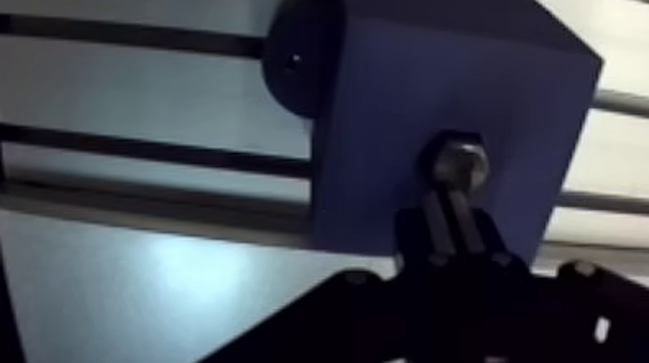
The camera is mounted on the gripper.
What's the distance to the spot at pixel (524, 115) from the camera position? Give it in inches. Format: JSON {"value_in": 6.8}
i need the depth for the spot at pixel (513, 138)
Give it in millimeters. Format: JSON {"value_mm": 175}
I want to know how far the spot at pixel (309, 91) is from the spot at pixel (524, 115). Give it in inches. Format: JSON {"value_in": 3.3}
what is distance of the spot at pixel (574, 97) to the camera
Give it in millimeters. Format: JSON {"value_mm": 169}
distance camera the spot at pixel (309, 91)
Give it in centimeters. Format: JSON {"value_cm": 22.7}
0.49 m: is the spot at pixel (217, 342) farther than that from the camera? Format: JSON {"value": false}
